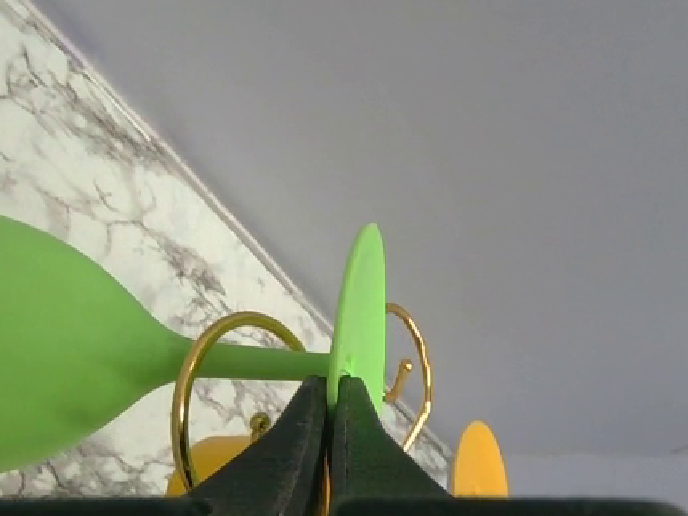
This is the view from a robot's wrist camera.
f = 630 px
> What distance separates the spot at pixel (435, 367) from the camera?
The camera is 92.0 cm from the spot at pixel (435, 367).
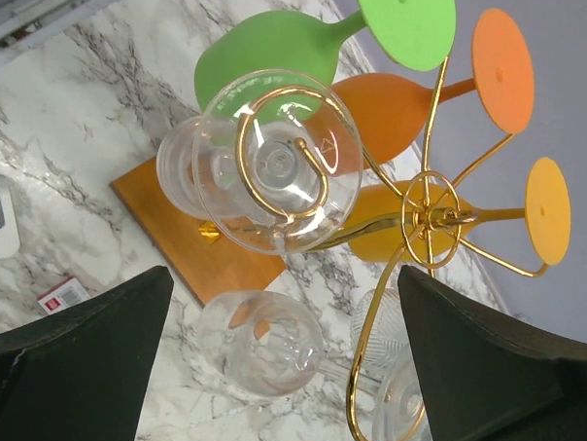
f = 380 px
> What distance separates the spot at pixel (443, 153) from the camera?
The camera is 72.4 cm from the spot at pixel (443, 153).
